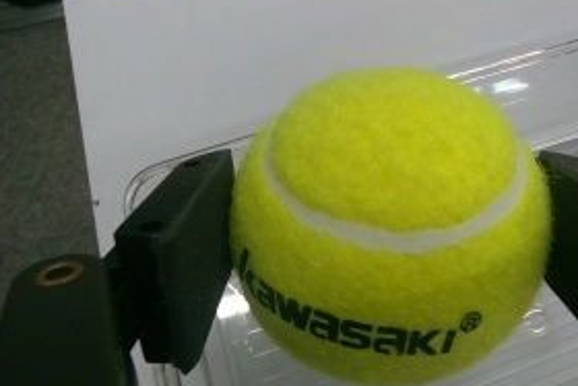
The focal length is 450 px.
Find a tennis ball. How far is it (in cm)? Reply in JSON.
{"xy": [389, 211], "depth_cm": 8.0}
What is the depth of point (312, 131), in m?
0.09
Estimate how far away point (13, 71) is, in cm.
104.3
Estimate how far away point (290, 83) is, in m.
0.23
